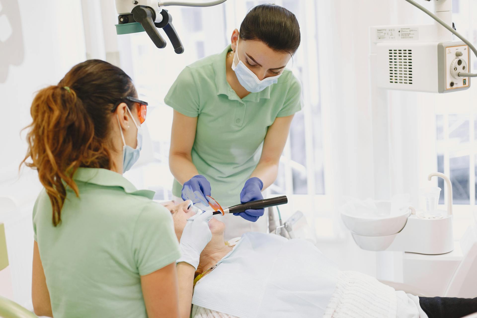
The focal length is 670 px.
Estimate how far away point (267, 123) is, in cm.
189.0
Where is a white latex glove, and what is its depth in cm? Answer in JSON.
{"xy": [195, 238], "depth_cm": 162.4}
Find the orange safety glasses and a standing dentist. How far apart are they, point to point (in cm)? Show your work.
Orange safety glasses: at (139, 109), depth ≈ 135.9 cm
Standing dentist: at (237, 117), depth ≈ 186.1 cm
Offset across the image ≈ 19.8 cm
Depth offset = 186.1 - 135.9 = 50.2 cm
Distance = √(offset across the image² + depth offset²) = √(19.8² + 50.2²) = 54.0 cm
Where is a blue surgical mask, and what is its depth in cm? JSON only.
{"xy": [129, 149], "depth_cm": 134.5}
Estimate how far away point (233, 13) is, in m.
2.488
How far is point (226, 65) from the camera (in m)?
1.857
